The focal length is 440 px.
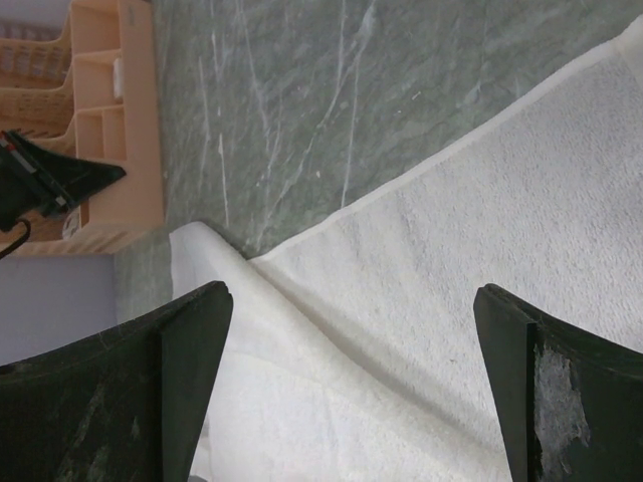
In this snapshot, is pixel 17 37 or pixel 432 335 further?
pixel 17 37

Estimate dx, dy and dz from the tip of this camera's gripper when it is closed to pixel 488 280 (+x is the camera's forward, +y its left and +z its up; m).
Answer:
(0.060, -0.073, -0.002)

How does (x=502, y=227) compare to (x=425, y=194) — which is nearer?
(x=502, y=227)

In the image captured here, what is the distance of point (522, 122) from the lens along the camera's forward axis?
0.194m

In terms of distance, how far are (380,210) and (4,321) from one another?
2.567 feet

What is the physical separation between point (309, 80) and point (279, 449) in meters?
0.307

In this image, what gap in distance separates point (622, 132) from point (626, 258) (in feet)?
0.165

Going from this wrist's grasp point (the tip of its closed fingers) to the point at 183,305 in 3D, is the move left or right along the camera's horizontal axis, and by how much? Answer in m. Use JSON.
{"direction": "left", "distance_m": 0.047}

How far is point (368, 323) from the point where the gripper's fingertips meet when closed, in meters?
0.139

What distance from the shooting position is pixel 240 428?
17.36 inches

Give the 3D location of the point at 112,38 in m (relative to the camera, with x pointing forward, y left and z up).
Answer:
(0.630, 0.287, 0.280)

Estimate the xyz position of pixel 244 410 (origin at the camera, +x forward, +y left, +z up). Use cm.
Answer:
(43.2, 7.3, -16.4)

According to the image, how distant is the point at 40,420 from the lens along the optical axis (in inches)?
2.70

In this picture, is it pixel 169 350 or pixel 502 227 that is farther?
pixel 502 227

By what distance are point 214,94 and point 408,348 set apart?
1.163 feet

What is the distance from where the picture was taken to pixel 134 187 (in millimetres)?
606

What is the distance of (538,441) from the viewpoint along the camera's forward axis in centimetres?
8.8

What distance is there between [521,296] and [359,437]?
0.161m

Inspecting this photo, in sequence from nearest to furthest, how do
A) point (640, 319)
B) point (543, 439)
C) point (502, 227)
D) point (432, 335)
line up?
point (543, 439) → point (640, 319) → point (502, 227) → point (432, 335)

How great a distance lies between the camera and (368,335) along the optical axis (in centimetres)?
28.2

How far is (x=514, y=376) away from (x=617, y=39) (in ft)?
0.478

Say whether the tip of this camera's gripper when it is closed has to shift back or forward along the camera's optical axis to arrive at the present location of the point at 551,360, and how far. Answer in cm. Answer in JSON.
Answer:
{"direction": "back", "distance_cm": 6.8}

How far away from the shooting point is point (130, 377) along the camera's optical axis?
92 mm

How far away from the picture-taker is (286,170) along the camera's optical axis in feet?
1.196

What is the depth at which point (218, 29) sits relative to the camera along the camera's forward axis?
0.468m

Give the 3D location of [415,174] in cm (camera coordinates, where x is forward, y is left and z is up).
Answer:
(24.9, -5.5, 3.9)

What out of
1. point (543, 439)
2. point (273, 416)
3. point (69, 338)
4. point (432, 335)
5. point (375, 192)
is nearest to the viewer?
point (543, 439)
